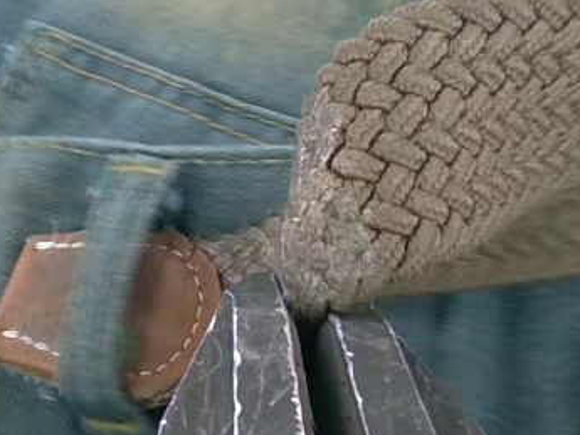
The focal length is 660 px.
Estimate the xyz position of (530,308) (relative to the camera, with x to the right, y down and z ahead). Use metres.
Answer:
(0.046, 0.018, 0.130)

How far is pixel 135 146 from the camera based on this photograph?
0.476 feet

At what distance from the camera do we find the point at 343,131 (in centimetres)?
9.3

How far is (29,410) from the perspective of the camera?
0.116 metres

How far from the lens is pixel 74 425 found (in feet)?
0.376

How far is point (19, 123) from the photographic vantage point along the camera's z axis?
0.498 feet

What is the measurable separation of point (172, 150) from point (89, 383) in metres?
0.057

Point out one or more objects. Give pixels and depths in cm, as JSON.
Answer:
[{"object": "long dark brown braided belt", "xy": [500, 136], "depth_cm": 10.0}]

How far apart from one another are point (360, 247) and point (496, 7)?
0.046 meters

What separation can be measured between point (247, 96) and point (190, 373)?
3.65 inches

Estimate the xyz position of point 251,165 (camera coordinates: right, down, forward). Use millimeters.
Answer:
(-8, -11, 142)

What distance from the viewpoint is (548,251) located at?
0.372 feet

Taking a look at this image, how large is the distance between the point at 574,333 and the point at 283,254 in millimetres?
70

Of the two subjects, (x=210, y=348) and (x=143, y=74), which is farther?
(x=143, y=74)

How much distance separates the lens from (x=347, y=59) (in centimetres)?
9.7

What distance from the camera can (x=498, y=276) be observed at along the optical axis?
11.2 cm

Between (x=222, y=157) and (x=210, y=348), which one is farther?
(x=222, y=157)

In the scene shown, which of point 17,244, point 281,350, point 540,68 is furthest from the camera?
point 17,244
